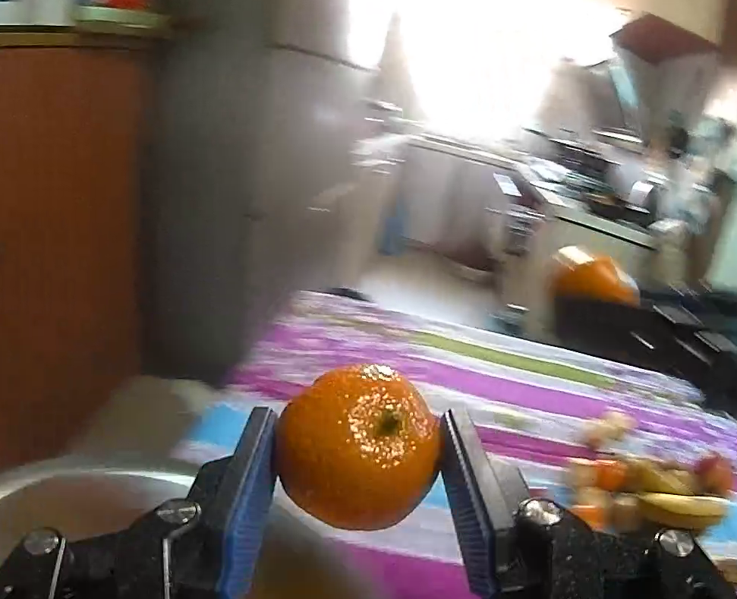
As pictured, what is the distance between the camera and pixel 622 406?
1.906 ft

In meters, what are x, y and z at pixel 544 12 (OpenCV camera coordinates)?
(1.349, -2.180, 2.866)

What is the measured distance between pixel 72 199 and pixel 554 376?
32.73 inches

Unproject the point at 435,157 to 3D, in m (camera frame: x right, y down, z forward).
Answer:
(0.454, -0.960, 3.028)

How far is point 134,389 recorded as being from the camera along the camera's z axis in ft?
3.02

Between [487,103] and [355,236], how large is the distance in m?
1.94

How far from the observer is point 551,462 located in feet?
1.50

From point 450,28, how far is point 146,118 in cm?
304.1

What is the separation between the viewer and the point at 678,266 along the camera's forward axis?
4.698 feet

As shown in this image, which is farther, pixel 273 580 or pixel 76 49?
pixel 76 49

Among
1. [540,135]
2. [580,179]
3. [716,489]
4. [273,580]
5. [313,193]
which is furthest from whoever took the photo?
[540,135]

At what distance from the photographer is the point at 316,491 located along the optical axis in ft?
0.32

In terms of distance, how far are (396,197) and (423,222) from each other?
253 millimetres

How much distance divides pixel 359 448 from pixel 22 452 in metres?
0.87

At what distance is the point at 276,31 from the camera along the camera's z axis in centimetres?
75.9

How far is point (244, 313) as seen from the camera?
1.00 meters

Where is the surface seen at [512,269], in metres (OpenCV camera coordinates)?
(0.754, -0.157, 2.351)

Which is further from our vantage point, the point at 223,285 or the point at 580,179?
the point at 580,179

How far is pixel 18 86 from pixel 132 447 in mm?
666

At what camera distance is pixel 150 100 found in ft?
2.64

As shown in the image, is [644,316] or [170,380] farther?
[170,380]

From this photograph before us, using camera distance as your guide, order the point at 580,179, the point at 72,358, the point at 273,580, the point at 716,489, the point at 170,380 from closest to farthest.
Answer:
the point at 273,580 → the point at 716,489 → the point at 72,358 → the point at 170,380 → the point at 580,179

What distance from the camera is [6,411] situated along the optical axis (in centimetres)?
60.0
